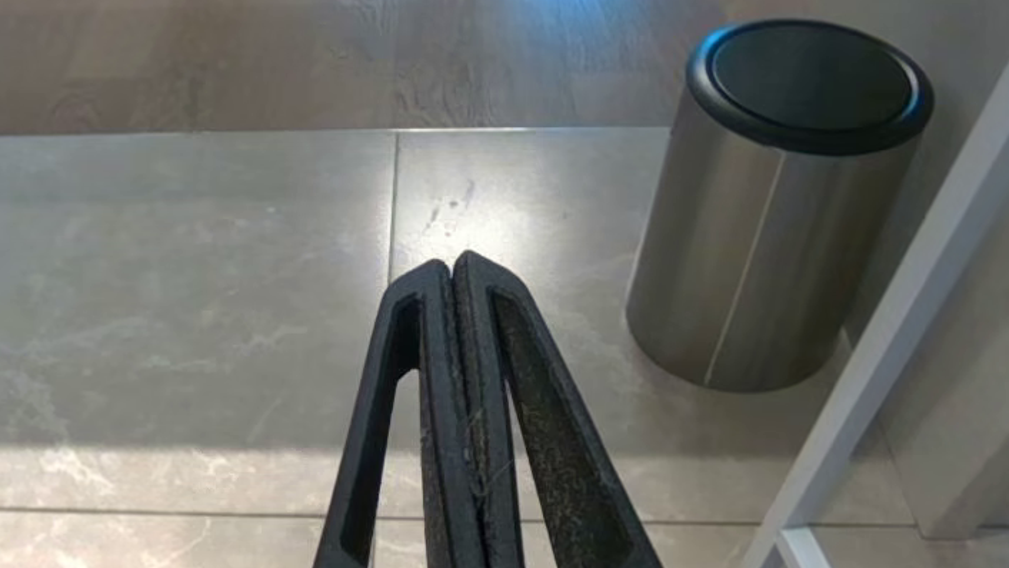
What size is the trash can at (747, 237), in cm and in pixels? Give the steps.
Real span: about 35.9 cm
Opposite edges: (690, 379), (835, 24)
Span in pixels = sqrt((835 - 690)^2 + (379 - 24)^2) = 383 px
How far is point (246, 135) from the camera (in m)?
1.251
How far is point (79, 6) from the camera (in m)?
1.496
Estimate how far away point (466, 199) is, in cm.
114.3
